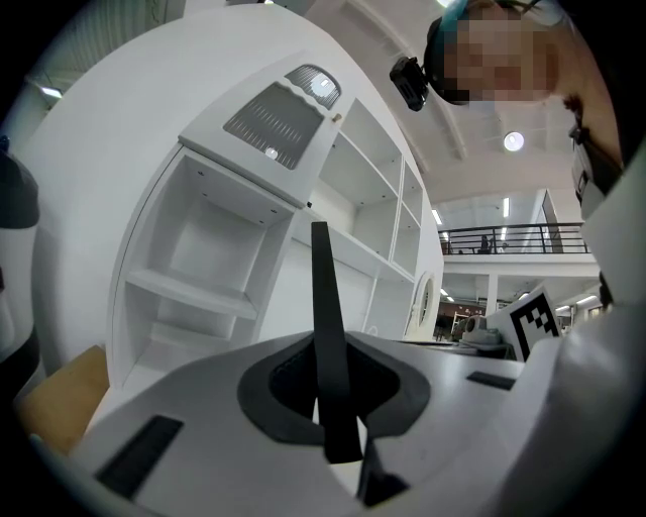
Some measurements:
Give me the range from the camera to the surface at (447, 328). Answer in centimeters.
Roughly 605 centimeters
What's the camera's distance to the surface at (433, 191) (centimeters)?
Roughly 442 centimeters
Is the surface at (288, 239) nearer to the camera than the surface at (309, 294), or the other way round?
The surface at (288, 239)
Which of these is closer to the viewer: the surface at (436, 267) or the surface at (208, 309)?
The surface at (208, 309)
